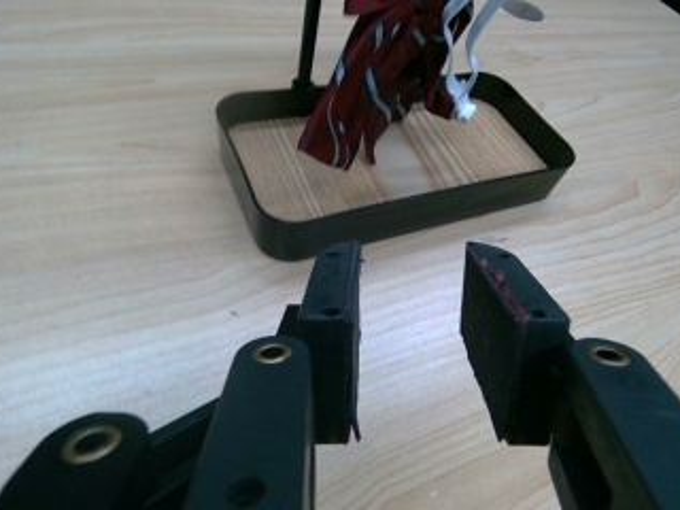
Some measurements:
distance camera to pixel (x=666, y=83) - 16.7 in
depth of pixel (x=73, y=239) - 8.6 in
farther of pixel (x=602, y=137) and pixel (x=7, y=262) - pixel (x=602, y=137)
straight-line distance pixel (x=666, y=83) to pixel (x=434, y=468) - 17.6 in
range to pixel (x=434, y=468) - 7.0 in
